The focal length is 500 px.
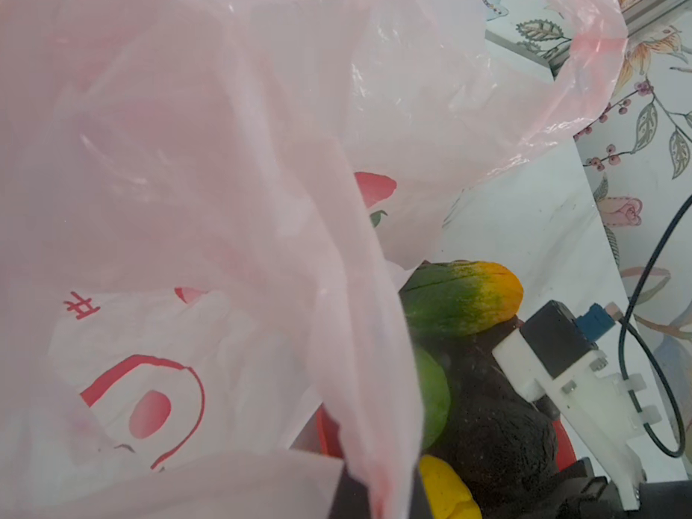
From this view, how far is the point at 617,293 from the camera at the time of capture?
2.207ft

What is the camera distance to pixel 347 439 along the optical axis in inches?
3.66

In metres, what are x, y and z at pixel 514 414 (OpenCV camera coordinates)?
(0.112, 0.093, 0.342)

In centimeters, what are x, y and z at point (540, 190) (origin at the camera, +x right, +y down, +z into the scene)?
(25.3, -8.6, 62.7)

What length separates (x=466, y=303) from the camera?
34.3 cm

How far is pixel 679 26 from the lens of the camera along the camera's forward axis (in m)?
0.681

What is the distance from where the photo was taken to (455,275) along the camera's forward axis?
351 millimetres

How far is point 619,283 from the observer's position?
68.7 centimetres

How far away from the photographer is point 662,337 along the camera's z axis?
730mm

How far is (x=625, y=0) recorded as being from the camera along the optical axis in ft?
2.274

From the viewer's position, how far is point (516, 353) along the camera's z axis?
26.9cm
